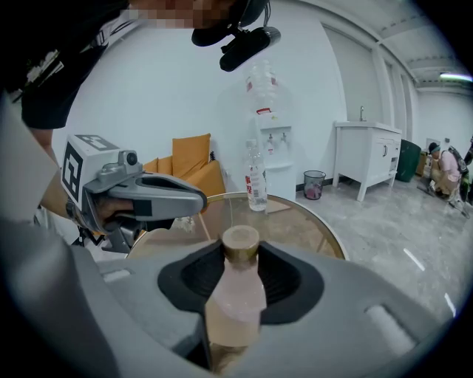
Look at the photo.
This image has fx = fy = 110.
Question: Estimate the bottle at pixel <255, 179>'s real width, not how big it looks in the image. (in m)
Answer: 0.06 metres.

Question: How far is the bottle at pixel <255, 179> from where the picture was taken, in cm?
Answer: 33 centimetres.

